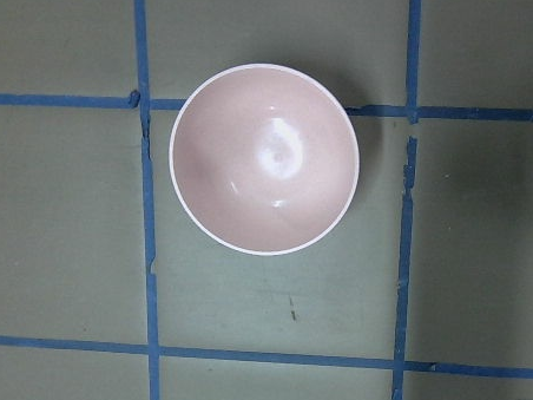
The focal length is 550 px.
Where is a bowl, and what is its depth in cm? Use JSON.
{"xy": [263, 157], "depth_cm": 48.6}
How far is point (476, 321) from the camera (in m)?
0.509
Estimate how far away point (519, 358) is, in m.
0.513
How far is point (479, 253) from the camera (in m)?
0.497
